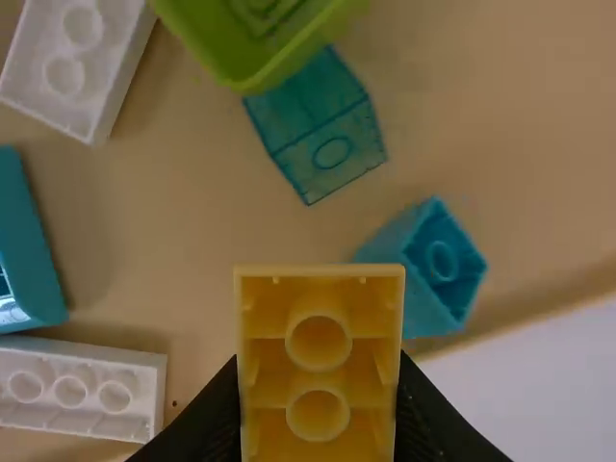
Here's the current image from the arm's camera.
Input: What's the depth of the small teal block at pixel (445,261) in this frame in cm?
Output: approximately 12.2 centimetres
Input: need distance the small teal block at pixel (445,261) to the yellow block at pixel (320,366)
Report lengths in cm.
Output: approximately 6.4 centimetres
Input: Find the real distance, not the image one, between pixel (52,168) and pixel (187,376). Report lengths in cm.
Output: approximately 9.4 centimetres
Input: Give me the depth of the yellow block at pixel (320,366). Report lengths in cm.
Output: approximately 7.7 centimetres
